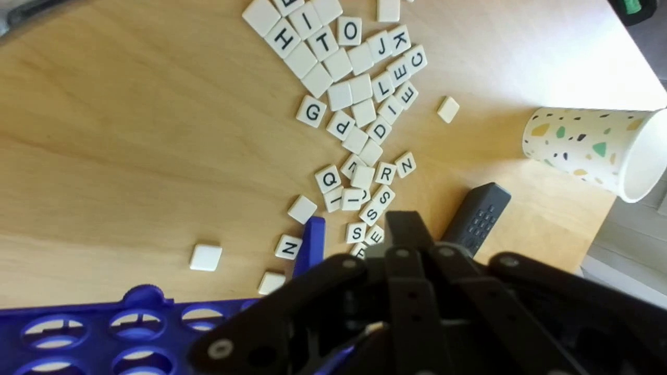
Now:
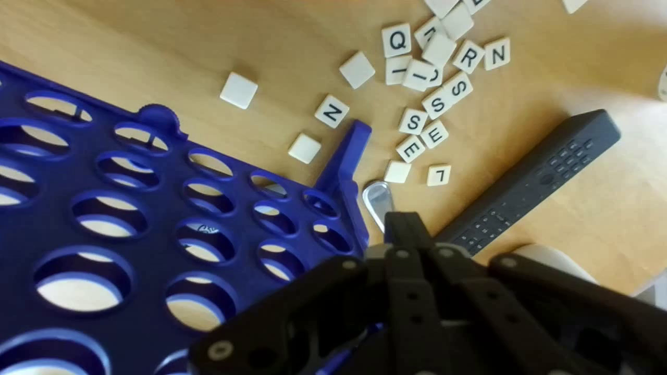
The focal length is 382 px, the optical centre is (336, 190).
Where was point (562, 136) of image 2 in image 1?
[470, 208]
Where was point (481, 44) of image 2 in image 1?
[392, 162]
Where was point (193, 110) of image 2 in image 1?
[168, 285]
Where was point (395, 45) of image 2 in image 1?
[328, 182]
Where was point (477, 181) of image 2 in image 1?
hidden
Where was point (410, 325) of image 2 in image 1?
on the gripper
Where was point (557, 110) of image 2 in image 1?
[460, 188]
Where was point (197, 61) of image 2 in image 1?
[164, 245]
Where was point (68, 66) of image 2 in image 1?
[41, 289]
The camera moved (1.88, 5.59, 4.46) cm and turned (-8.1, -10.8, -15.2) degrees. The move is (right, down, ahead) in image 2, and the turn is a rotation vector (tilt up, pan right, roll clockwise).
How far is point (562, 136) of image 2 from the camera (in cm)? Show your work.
In image 1: (470, 208)
Lens distortion: small
With the camera's turn undone = (470, 208) rotated by (8.1, 10.8, 15.2) degrees = (553, 201)
Shift in y = 201 - 136 = 65 px
Pixels from centre = 201 - 190 = 11 px
Depth = (focal length × move down - pixels from centre × move ahead) / shift = (382 × 5.59 - 11 × 4.46) / 65 = (2135.38 - 49.06) / 65 = 2086.32 / 65 = 32.1 cm
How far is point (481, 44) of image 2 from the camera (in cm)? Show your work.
In image 1: (392, 162)
Lens distortion: small
With the camera's turn undone = (392, 162) rotated by (8.1, 10.8, 15.2) degrees = (483, 131)
Shift in y = 131 - 44 = 87 px
Pixels from centre = 131 - 190 = -59 px
Depth = (focal length × move down - pixels from centre × move ahead) / shift = (382 × 5.59 - (-59) × 4.46) / 87 = (2135.38 - (-263.14)) / 87 = 2398.52 / 87 = 27.6 cm
